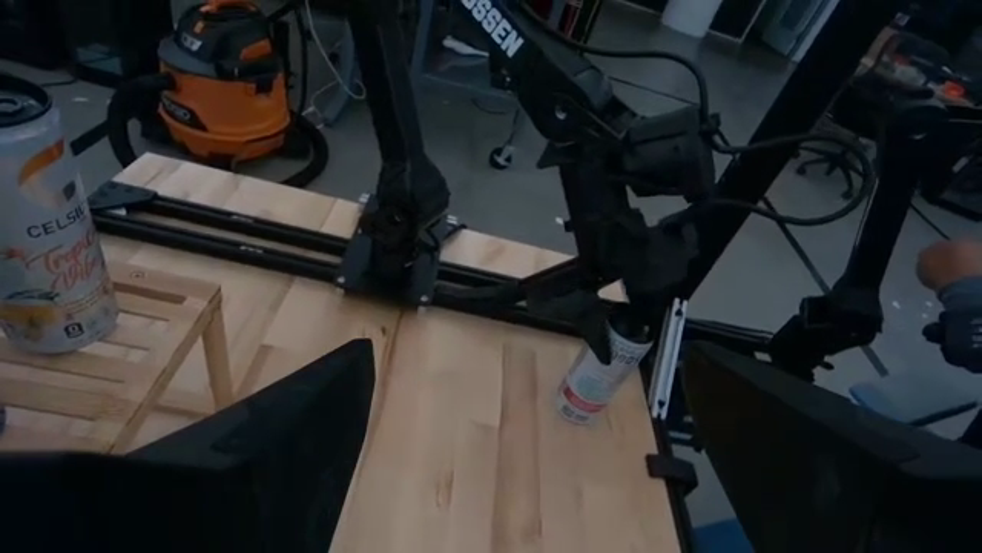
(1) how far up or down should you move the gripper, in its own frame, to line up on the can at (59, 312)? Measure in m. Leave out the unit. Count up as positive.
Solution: -0.059
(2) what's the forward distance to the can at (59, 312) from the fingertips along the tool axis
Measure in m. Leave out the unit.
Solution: 0.166
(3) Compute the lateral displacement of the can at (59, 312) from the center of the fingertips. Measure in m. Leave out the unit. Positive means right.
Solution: -0.265
